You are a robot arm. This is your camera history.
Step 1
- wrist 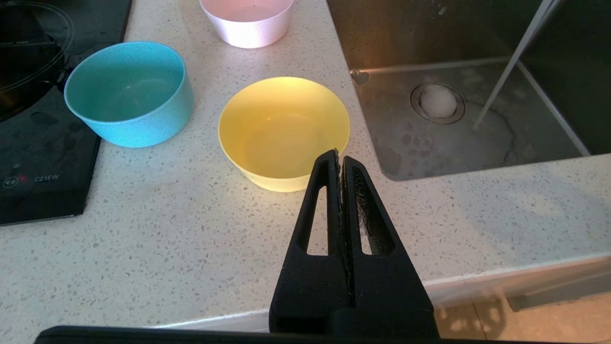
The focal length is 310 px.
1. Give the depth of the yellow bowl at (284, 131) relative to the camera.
Approximately 33.3 centimeters.
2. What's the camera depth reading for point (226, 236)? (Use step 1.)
Approximately 27.8 centimeters.
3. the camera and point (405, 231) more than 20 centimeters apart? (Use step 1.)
Yes.
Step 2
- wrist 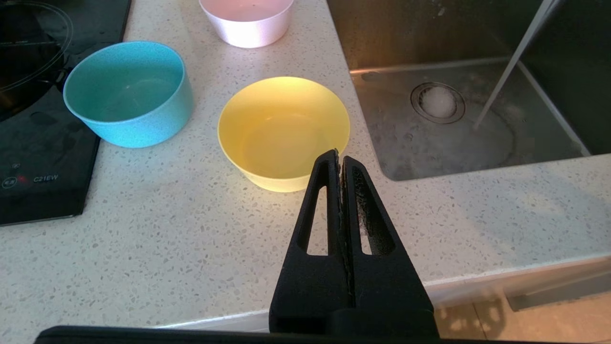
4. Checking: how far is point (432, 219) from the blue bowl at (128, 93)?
Approximately 35.7 centimeters.
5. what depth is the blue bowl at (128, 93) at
Approximately 35.7 centimeters.
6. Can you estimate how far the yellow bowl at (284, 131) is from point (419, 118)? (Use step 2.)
Approximately 37.2 centimeters.
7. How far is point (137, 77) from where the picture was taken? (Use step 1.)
Approximately 36.0 centimeters.
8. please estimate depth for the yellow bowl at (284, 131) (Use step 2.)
Approximately 33.2 centimeters.
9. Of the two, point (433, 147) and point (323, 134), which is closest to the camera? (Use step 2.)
Point (323, 134).
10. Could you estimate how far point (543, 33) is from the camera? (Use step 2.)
Approximately 64.3 centimeters.
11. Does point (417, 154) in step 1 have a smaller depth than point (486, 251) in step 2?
No.
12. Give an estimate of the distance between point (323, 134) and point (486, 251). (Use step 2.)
Approximately 18.6 centimeters.
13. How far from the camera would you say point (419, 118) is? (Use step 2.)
Approximately 60.5 centimeters.
